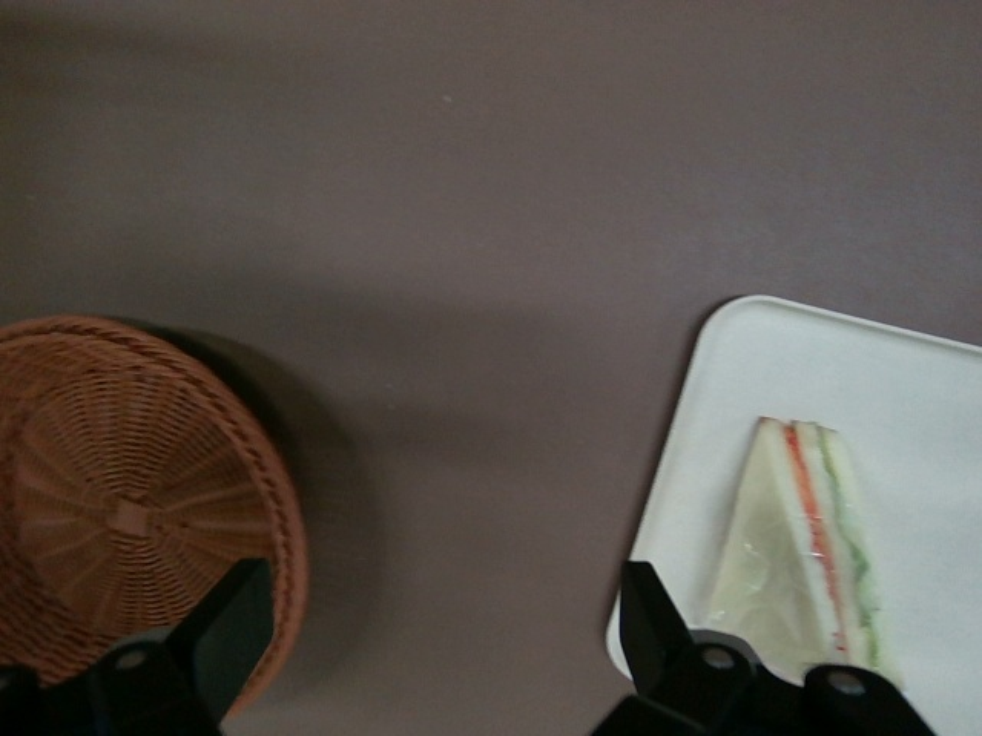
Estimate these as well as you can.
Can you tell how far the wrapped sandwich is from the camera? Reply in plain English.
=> 350mm from the camera.
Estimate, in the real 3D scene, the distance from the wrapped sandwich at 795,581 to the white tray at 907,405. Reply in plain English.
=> Somewhere around 125mm.
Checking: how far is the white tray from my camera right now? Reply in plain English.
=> It's about 352mm away.
